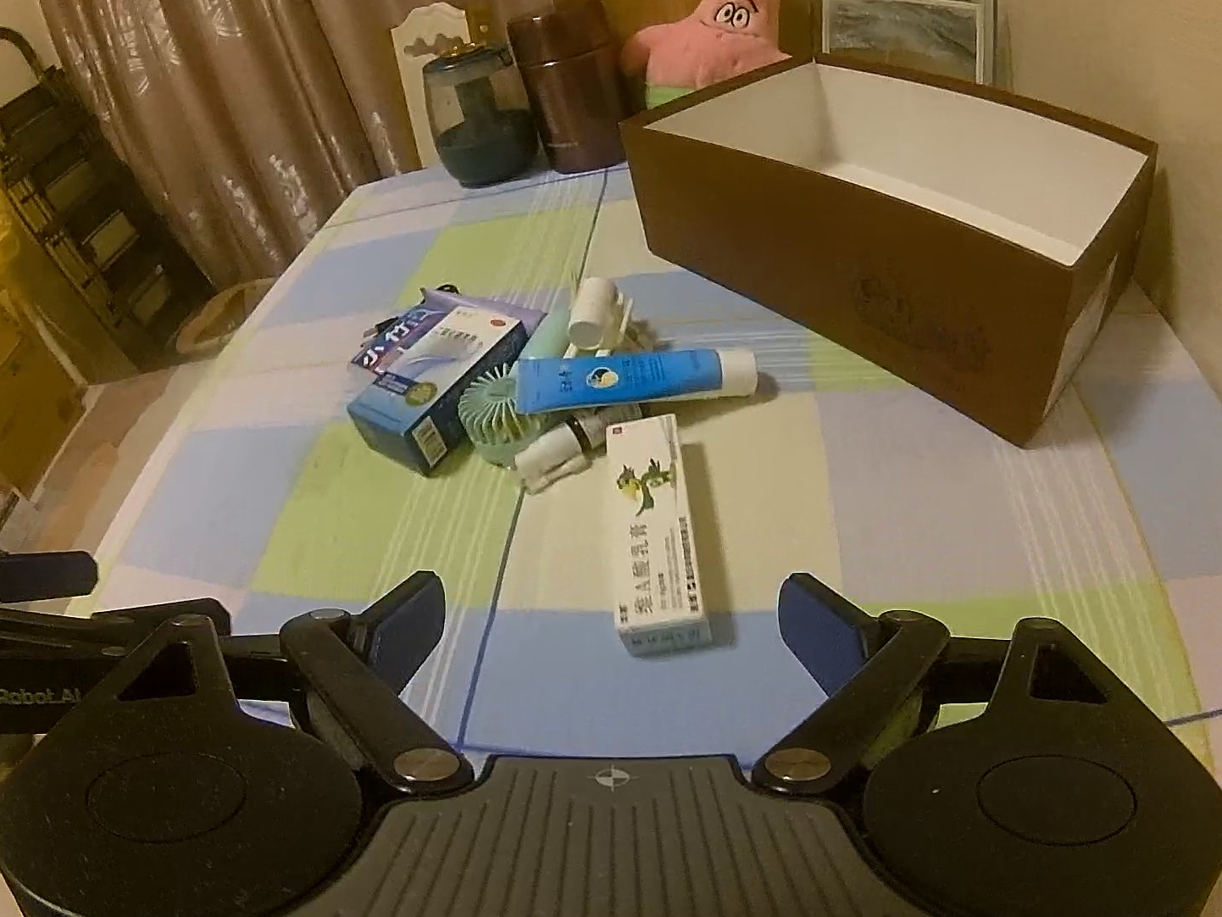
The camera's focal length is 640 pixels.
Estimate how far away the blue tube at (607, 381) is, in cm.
37.2
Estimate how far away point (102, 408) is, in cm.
119.4
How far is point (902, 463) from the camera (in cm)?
31.6
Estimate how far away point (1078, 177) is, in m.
0.362
